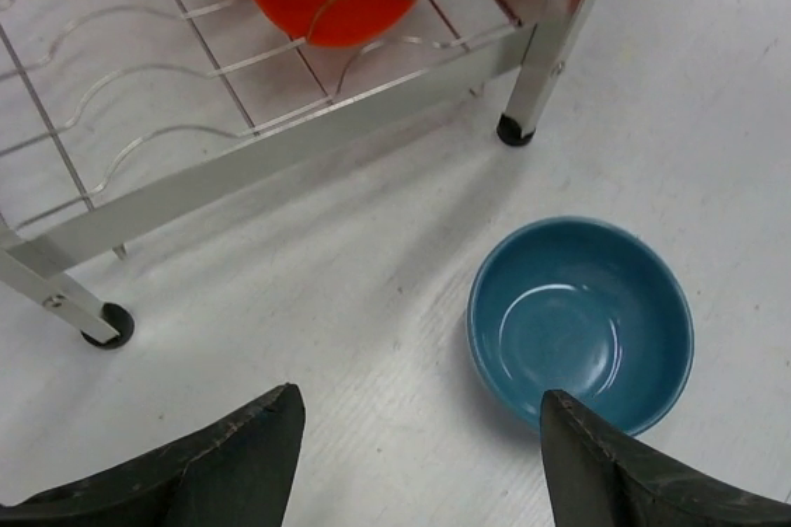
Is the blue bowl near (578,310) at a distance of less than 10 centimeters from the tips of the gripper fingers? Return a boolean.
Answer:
false
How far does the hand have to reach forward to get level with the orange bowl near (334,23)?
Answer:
approx. 23 centimeters
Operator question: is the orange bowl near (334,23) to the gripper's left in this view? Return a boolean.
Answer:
true
